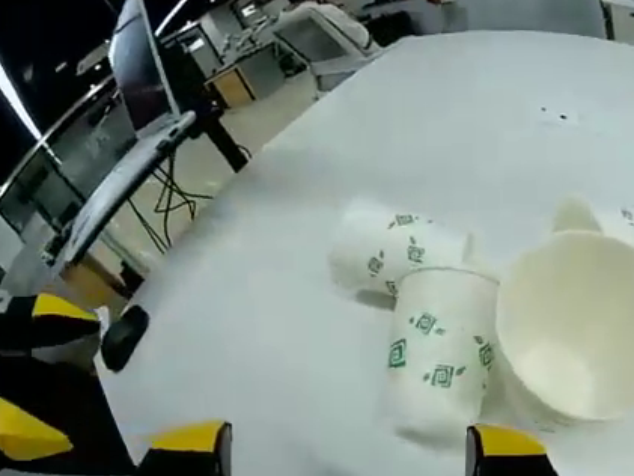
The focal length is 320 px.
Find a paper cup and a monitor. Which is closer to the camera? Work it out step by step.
Paper cup: at (383, 244), depth ≈ 20.5 cm
Monitor: at (136, 61), depth ≈ 34.1 cm
Depths: 20.5 < 34.1
Closer to the camera: paper cup
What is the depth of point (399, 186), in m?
0.33
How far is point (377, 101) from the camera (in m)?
0.52
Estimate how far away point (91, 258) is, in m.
1.41
